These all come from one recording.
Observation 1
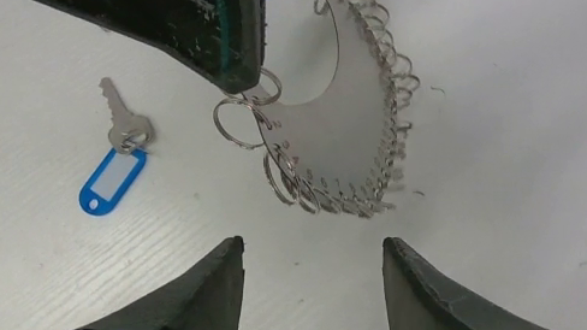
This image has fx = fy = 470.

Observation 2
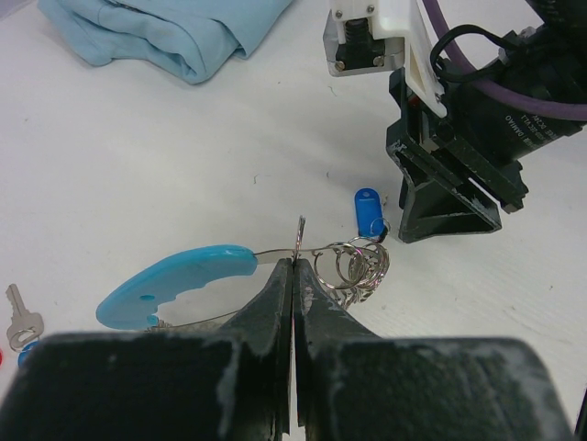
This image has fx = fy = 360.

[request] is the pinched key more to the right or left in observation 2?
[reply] left
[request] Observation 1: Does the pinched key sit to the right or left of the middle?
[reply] left
